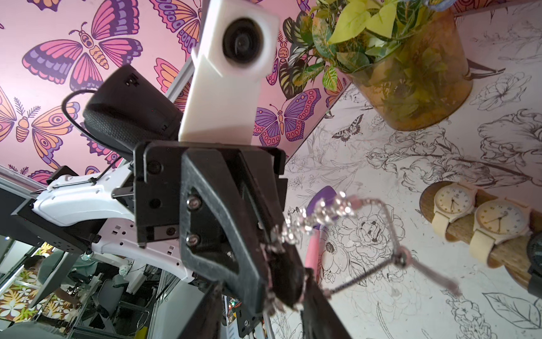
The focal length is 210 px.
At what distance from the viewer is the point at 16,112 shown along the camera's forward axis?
526 millimetres

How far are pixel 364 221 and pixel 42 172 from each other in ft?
2.863

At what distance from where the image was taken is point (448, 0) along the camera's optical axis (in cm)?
25.8

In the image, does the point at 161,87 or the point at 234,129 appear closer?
the point at 234,129

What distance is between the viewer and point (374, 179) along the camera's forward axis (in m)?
0.423

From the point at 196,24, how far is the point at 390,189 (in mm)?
603

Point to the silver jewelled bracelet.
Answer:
(320, 214)

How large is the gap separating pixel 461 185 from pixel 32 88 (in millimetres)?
890

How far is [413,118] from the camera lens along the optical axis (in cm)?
39.6

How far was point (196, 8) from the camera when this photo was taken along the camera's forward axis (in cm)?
55.5

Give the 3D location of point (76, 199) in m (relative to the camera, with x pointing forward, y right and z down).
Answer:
(0.271, -0.262, 0.037)

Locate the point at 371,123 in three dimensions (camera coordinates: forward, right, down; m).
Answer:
(0.507, 0.231, -0.099)

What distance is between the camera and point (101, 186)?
25.4cm

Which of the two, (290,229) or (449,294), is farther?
(449,294)

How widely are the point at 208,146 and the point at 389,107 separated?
37.9 centimetres

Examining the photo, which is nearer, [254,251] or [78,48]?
[254,251]

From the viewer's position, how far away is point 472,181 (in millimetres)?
305

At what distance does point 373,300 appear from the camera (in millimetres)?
317
